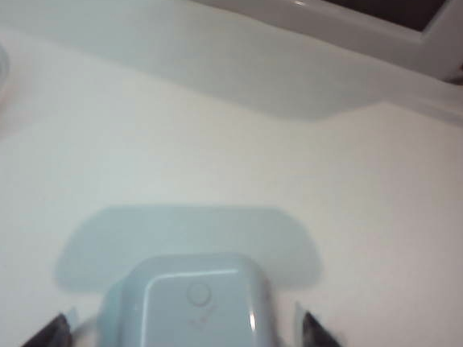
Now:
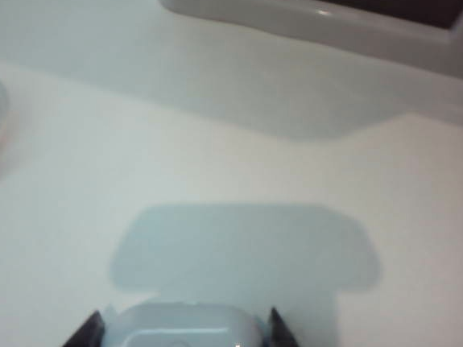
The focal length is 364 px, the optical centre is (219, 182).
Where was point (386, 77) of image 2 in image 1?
[365, 70]
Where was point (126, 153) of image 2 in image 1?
[129, 121]
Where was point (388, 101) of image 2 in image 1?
[367, 90]
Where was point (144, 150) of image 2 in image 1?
[146, 119]
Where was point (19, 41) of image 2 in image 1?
[20, 9]
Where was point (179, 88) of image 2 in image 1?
[179, 65]
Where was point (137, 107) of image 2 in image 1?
[138, 79]
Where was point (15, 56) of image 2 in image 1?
[16, 23]
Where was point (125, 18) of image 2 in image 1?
out of view
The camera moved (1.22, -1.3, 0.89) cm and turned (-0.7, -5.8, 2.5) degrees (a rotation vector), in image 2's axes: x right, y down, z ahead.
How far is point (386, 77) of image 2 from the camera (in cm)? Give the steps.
Match in image 1: (365, 70)
Lens distortion: small
Without the rotation = (365, 70) rotated by (0.7, 5.8, -2.5) degrees = (405, 52)
Disparity in y = 52 - 77 = -25 px
Pixels from centre = 52 - 182 = -130 px
Depth = (focal length · move down - pixels from centre · move ahead) / disparity = (364 · (-1.3) - (-130) · 0.89) / (-25) = (-473.2 - (-115.7)) / (-25) = -357.5 / (-25) = 14.3 cm
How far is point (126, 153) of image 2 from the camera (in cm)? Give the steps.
Match in image 1: (129, 121)
Lens distortion: small
Without the rotation = (129, 121) rotated by (0.7, 5.8, -2.5) degrees = (165, 121)
Disparity in x = 165 - 126 = 39 px
Pixels from centre = 165 - 219 = -54 px
Depth = (focal length · move right - pixels from centre · move ahead) / disparity = (364 · 1.22 - (-54) · 0.89) / 39 = (444.08 - (-48.06)) / 39 = 492.14 / 39 = 12.6 cm
